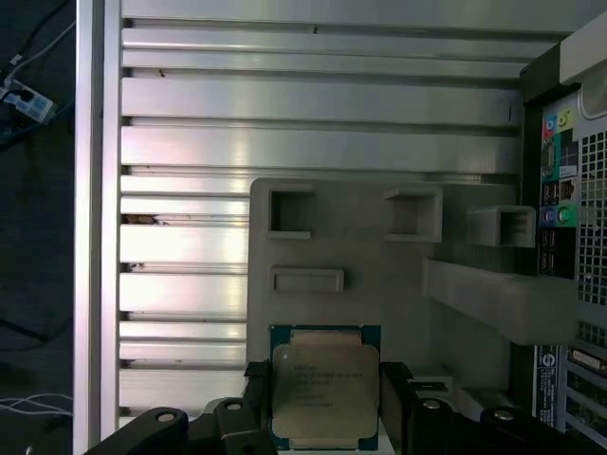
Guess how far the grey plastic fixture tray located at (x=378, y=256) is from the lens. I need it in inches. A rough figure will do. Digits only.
12
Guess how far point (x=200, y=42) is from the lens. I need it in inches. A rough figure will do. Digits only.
12
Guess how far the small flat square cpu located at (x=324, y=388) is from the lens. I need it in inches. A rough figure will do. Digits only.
6
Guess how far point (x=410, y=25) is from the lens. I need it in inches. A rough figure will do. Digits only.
12
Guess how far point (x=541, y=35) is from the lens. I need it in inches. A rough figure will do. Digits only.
12
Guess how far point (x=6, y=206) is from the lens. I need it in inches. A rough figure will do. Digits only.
43
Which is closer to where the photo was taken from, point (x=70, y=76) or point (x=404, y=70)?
point (x=404, y=70)
